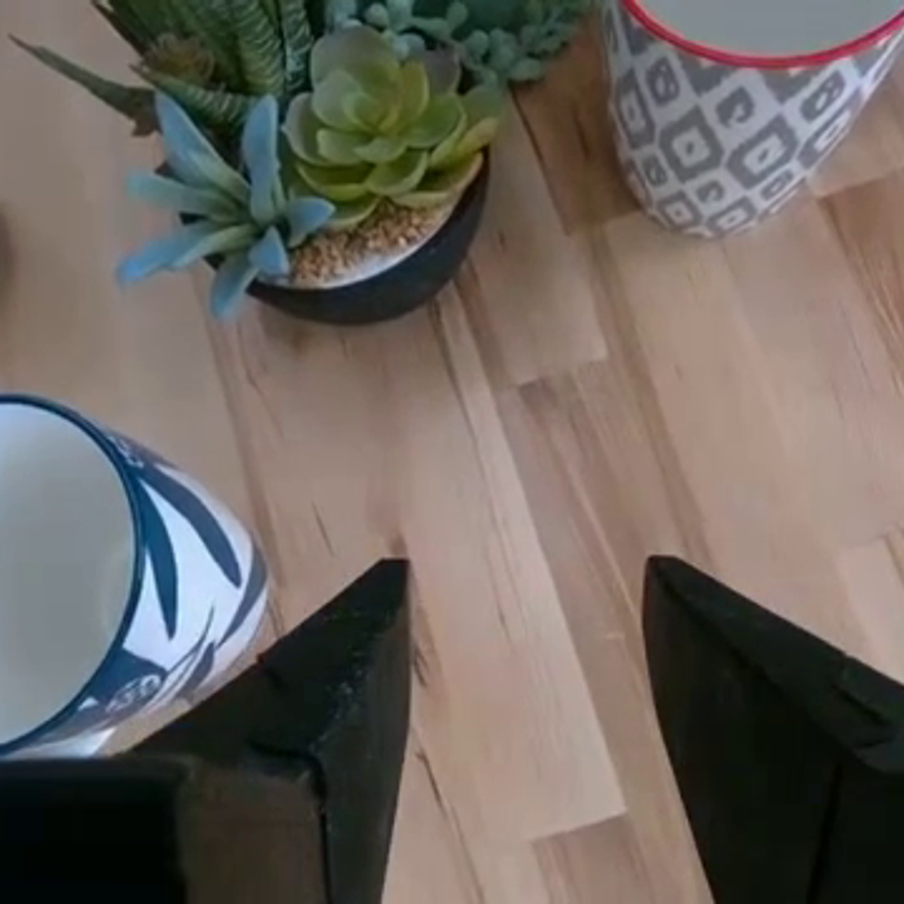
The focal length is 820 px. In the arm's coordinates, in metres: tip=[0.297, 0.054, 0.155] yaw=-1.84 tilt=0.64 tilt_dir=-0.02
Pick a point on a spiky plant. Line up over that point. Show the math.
Spiky plant: pixel (247, 222)
Going straight down, the gripper lands at: (580, 640)
Error right in the picture ≈ -0.085 m
Error up in the picture ≈ 0.109 m
Picture right, in the arm's axes = (cos(yaw), sin(yaw)) = (cos(-1.84), sin(-1.84)) = (-0.266, -0.964)
Picture up, in the arm's axes = (-sin(yaw), cos(yaw)) = (0.964, -0.266)
Move = error right × picture right + error up × picture up = -0.085 × (-0.266, -0.964) + 0.109 × (0.964, -0.266) = (0.128, 0.053) m
New position = tip + move = (0.297, 0.054) + (0.128, 0.053) = (0.425, 0.107) m
Length of the move = √(0.128² + 0.053²) = 0.139 m
Lined up before the move (within 0.02 m)? 0.139 ≥ 0.02, so no
